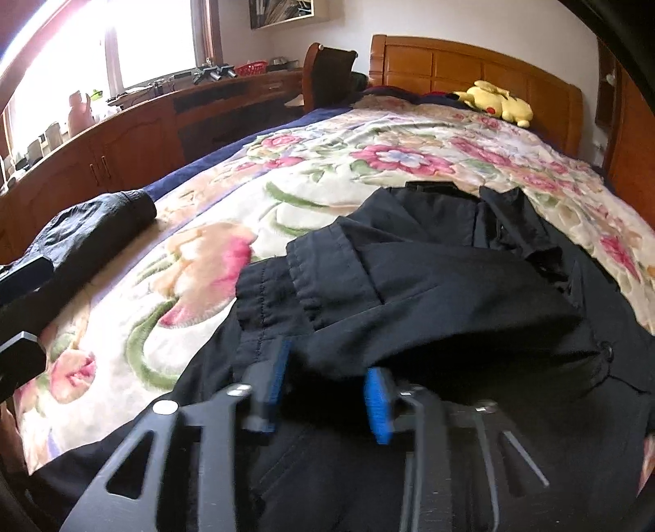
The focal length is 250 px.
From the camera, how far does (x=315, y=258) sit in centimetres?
14.2

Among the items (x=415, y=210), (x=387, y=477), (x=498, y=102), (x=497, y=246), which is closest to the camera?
(x=387, y=477)

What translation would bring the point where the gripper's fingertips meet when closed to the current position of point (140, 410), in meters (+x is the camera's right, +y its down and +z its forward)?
(-0.140, 0.063, 0.004)

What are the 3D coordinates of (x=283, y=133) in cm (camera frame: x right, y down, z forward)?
(-11.5, -41.2, 62.5)

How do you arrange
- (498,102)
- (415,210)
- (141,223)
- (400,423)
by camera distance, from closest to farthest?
(400,423) → (415,210) → (141,223) → (498,102)

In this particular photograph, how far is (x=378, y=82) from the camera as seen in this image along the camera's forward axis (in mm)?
1218

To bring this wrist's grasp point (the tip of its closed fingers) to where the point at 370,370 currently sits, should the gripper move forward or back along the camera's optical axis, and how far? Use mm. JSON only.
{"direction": "back", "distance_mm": 36}

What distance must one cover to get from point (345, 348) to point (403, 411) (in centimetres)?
4.2

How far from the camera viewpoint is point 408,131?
0.63m

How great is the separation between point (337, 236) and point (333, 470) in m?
0.13

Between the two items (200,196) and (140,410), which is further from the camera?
(200,196)

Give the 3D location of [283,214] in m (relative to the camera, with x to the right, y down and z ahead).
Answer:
(-0.049, -0.079, 0.302)

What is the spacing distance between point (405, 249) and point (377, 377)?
2.93 inches

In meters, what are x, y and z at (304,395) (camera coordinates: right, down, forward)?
(-0.011, 0.065, 0.131)

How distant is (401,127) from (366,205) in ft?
1.96

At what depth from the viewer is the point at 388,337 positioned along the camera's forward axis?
0.336 ft

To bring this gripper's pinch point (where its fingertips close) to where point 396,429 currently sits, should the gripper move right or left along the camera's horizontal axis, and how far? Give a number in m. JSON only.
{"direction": "right", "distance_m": 0.020}

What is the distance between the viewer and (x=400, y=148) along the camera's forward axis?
0.49 meters

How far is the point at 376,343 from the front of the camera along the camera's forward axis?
103 millimetres

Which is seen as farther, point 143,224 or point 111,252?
point 143,224

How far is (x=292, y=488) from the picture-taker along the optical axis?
0.10 metres

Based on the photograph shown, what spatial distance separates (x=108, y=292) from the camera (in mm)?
220

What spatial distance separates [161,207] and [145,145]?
0.68 meters

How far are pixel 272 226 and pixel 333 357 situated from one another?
211 millimetres

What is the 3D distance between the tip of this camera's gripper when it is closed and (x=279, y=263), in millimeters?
59

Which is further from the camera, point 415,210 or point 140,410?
point 415,210

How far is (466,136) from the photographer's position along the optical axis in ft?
2.24
